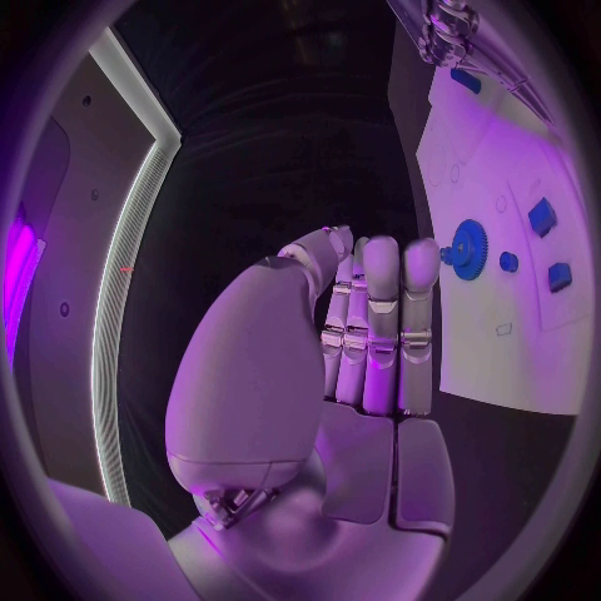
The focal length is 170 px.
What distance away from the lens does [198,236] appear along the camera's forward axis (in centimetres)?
81.6

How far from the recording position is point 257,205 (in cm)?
74.6

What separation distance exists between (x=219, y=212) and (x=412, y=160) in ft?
2.86

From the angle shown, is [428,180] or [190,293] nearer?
[428,180]

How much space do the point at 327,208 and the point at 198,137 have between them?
1.34m

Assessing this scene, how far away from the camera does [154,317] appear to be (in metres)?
0.82

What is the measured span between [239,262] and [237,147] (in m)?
0.67

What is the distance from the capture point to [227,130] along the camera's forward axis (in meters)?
0.93

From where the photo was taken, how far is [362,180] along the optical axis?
25.49 inches

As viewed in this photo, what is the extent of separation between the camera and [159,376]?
2.470ft

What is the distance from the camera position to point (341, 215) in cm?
64.8

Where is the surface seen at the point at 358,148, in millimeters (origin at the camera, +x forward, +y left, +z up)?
(672, -269, 591)

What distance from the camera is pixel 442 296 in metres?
0.22

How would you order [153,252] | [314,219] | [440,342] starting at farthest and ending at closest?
[153,252] → [314,219] → [440,342]

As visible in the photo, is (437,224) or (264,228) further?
(264,228)

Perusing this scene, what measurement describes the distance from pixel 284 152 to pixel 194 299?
767mm

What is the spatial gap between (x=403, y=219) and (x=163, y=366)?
1351 mm

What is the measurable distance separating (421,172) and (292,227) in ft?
1.69

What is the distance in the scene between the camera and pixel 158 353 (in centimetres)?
77.8

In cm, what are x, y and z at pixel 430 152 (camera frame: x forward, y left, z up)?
(21.4, -23.5, 22.0)

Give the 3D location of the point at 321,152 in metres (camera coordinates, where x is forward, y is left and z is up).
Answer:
(0.713, -0.089, 0.586)

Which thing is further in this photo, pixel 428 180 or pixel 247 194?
pixel 247 194

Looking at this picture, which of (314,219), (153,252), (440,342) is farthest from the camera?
(153,252)
